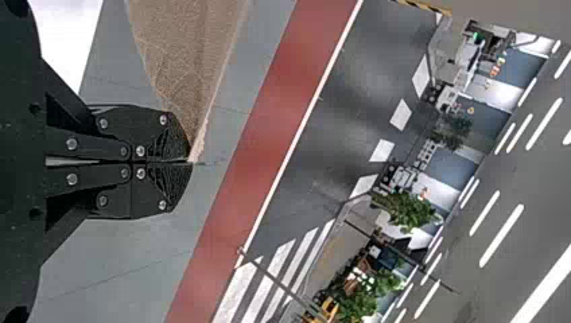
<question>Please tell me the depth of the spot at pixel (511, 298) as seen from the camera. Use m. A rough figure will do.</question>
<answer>3.5 m</answer>
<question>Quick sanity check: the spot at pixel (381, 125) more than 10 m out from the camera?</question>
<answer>no</answer>
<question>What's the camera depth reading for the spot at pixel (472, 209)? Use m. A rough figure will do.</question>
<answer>9.0 m</answer>
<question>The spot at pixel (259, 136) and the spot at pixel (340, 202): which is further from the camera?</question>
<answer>the spot at pixel (340, 202)</answer>
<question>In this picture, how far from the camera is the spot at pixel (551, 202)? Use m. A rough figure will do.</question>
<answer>4.0 m</answer>
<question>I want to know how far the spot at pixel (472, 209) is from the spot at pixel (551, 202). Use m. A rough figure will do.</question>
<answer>5.5 m</answer>
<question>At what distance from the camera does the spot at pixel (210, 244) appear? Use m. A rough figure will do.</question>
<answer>2.6 m</answer>
